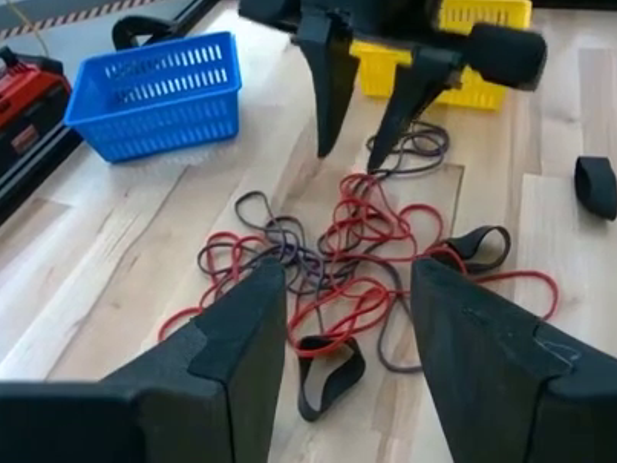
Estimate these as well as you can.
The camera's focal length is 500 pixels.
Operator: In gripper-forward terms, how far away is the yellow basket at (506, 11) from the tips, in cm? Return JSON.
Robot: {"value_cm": 40.0}
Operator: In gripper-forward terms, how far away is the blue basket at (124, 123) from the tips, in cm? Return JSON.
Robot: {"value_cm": 31.3}
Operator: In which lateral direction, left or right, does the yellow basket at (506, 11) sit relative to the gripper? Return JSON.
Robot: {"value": "right"}
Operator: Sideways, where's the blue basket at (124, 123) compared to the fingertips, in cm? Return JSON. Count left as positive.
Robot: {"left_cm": 16.2}
